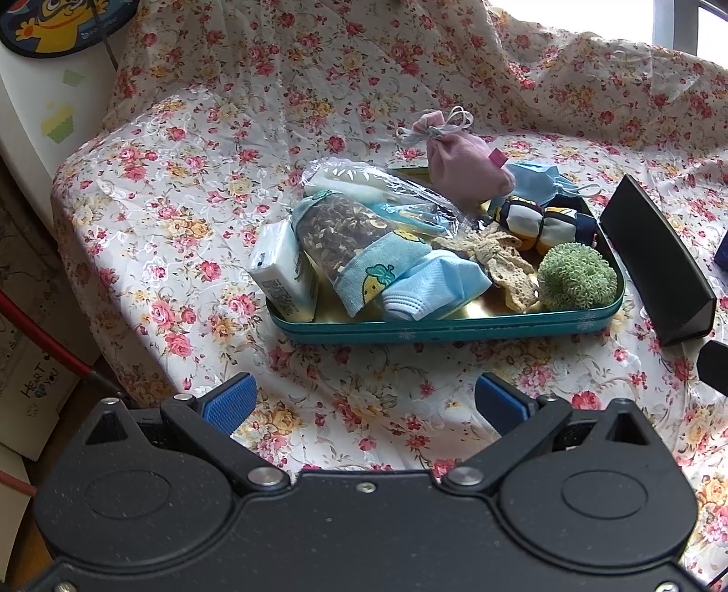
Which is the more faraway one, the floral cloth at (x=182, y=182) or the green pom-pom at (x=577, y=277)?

The floral cloth

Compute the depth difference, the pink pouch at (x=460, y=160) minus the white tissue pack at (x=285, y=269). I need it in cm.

3.7 centimetres

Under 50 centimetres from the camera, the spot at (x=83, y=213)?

Yes

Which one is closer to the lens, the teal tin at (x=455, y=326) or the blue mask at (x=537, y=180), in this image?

The teal tin

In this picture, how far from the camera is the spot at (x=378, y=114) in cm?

43.0 centimetres

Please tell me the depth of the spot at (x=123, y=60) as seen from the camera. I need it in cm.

31.7 centimetres

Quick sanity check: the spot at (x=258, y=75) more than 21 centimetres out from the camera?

Yes

